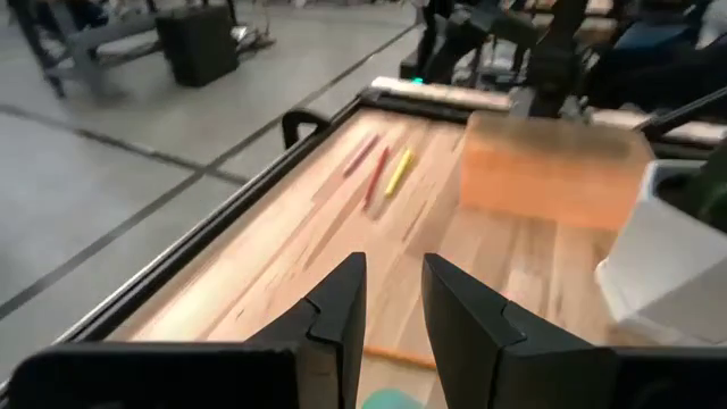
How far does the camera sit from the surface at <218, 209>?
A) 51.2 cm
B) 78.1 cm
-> A
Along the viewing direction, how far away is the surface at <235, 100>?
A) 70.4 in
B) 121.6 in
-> B
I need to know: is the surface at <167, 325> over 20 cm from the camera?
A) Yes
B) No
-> A
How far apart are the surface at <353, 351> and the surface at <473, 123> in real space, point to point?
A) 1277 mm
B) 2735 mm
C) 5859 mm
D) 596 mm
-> D
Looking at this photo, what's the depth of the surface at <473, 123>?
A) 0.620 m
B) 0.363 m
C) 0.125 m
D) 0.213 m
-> A
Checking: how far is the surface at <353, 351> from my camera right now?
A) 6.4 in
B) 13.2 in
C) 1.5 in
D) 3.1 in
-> D
